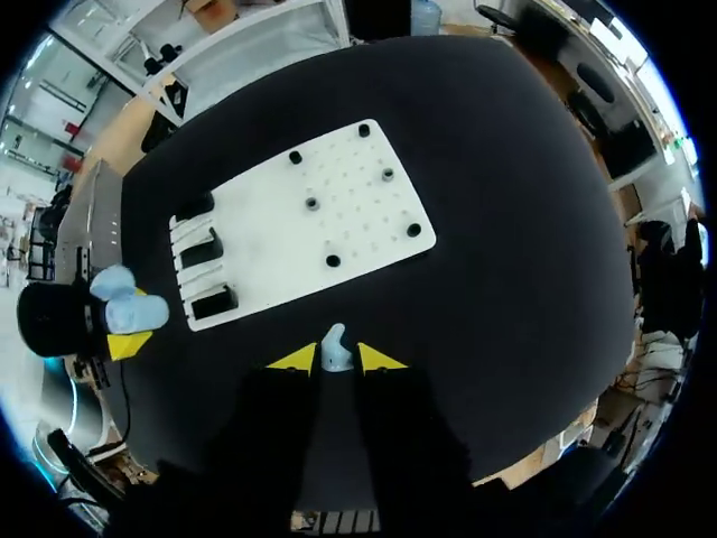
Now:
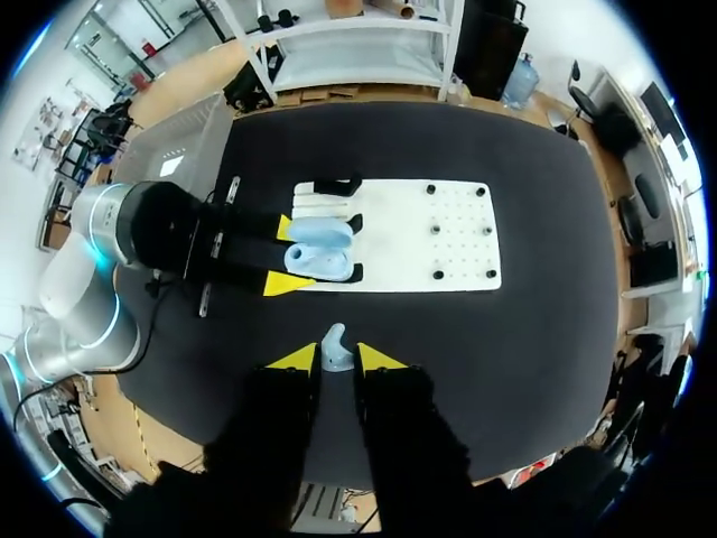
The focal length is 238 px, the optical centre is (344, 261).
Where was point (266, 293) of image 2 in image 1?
[116, 359]
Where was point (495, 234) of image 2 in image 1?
[404, 174]
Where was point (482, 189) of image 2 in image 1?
[365, 127]
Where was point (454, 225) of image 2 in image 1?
[339, 187]
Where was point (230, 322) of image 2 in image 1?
[168, 379]
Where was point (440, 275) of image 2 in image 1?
[336, 260]
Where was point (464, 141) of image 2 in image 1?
[334, 85]
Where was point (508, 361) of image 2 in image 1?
[485, 336]
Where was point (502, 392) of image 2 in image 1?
[492, 376]
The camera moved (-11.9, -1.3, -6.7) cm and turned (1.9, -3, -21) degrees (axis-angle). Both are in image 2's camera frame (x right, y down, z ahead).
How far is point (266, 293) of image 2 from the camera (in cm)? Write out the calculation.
Same point in image 1: (116, 359)
Lens distortion: too large to triangulate
Depth ≈ 17.5 cm
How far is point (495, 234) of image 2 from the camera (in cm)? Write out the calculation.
Same point in image 1: (404, 174)
Lens distortion: too large to triangulate
Depth ≈ 29.0 cm
